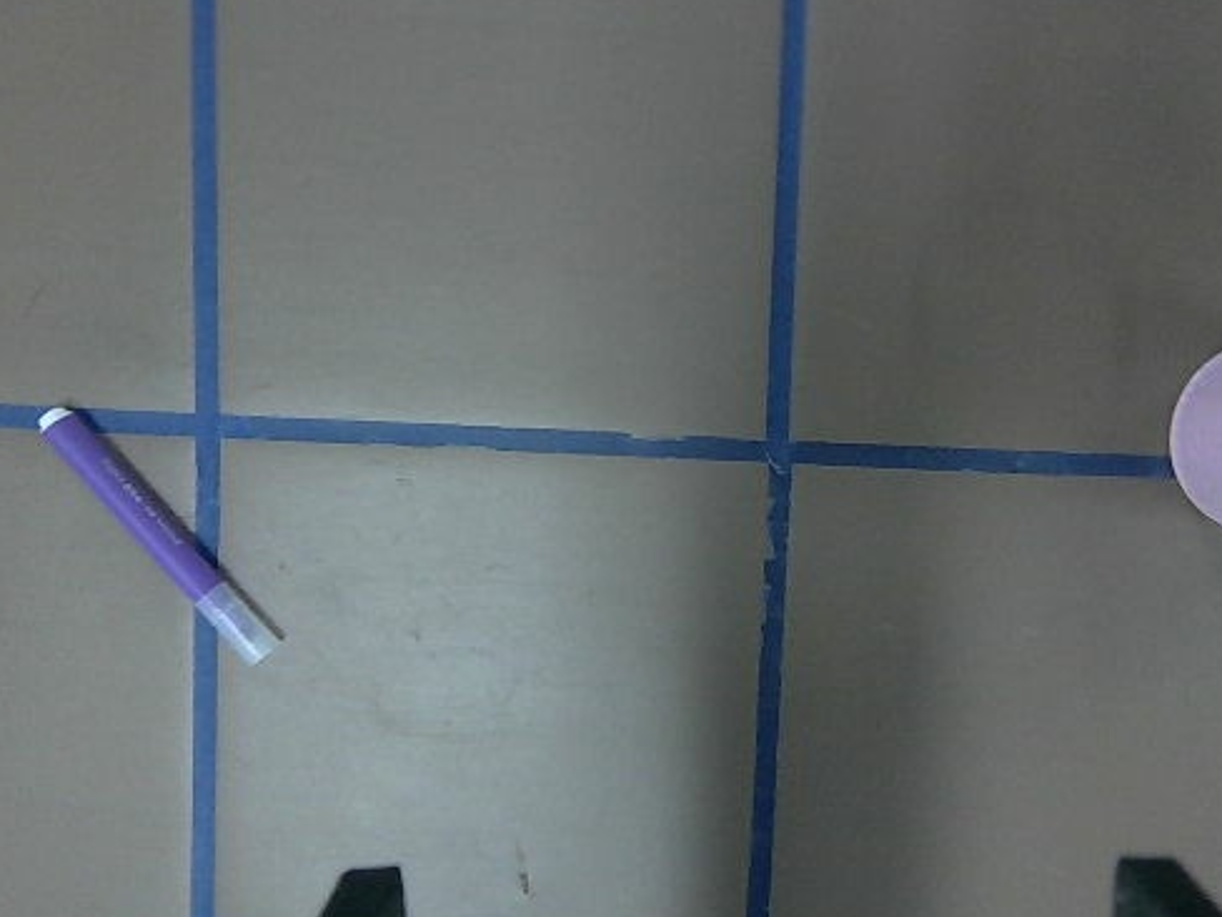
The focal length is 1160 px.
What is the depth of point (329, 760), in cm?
50.2
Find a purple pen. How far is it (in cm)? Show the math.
Location: (101, 467)
Opposite edges: (50, 411), (268, 653)
Size in pixels = √((268 - 50)² + (653 - 411)²) = 326 px
Actual size ≈ 13.3 cm
Depth = focal length × actual size / size in pixels = 1160 × 13.3 / 326 = 47.3 cm
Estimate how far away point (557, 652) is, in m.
0.501
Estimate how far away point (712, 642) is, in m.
0.502
